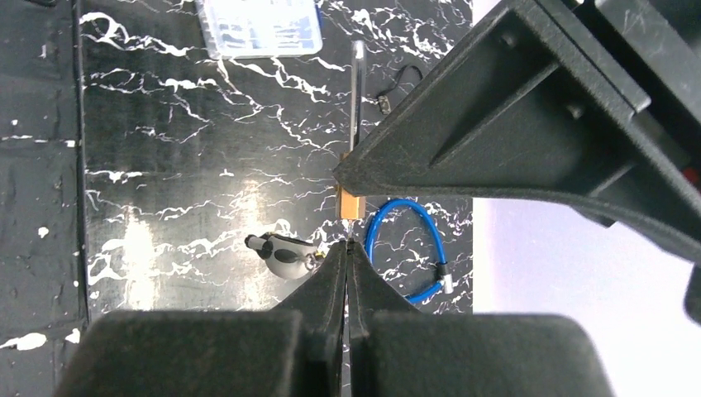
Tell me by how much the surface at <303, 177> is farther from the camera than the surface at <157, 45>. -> ~4.9 inches
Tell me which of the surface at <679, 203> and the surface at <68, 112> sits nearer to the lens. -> The surface at <679, 203>
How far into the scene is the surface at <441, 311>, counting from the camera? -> ~28.2 inches
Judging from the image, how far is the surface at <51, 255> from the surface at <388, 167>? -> ~12.7 inches
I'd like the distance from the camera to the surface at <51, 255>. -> ~11.9 inches
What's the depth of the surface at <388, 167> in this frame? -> ~5.1 inches
